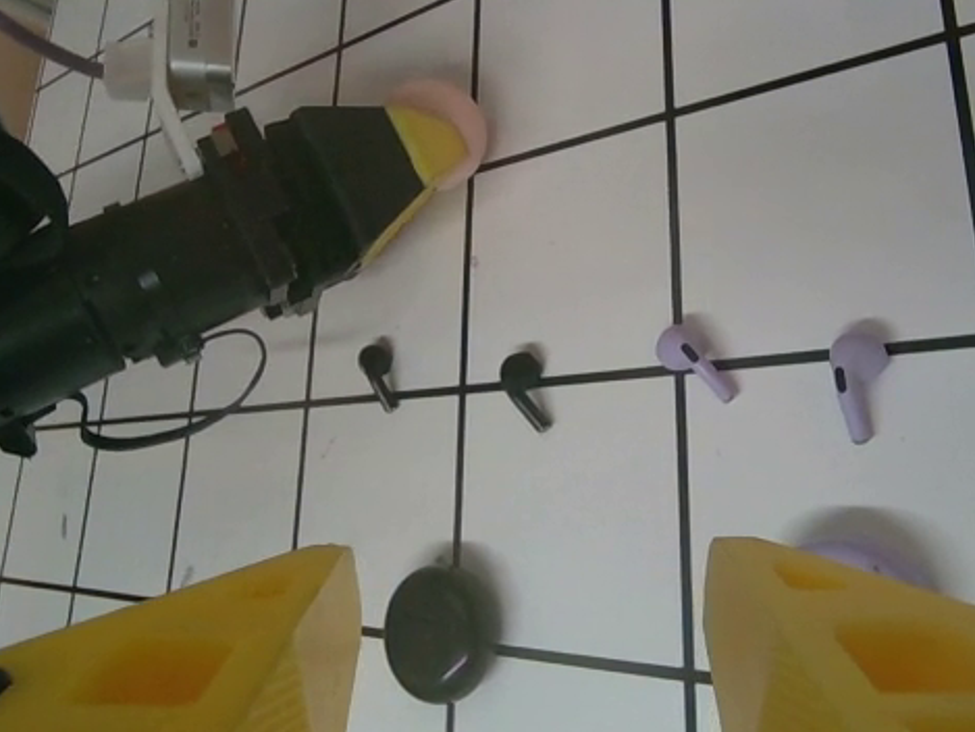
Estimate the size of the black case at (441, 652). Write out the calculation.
Actual size ≈ 4.8 cm
Edges: (412, 573), (458, 698)
Apparent size = √((458 - 412)² + (698 - 573)²) = 133 px
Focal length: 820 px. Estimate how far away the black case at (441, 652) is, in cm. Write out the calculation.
Depth = focal length · actual size / apparent size = 820 · 4.8 / 133 = 29.6 cm
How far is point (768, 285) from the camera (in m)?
0.28
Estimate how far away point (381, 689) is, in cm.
33.6
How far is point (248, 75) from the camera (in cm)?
51.3
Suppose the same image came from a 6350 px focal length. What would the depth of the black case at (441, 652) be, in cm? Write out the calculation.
Depth = focal length · actual size / apparent size = 6350 · 4.8 / 133 = 229.2 cm
